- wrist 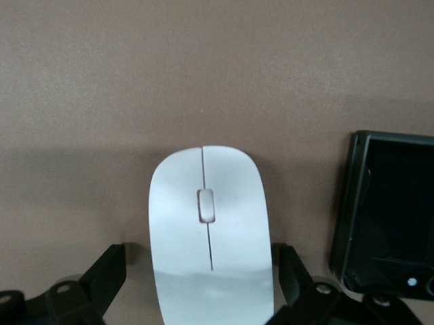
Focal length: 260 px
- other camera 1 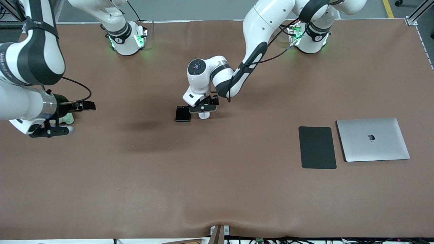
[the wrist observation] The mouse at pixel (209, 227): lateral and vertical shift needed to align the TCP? Right 0.6 cm, then up 3.6 cm.
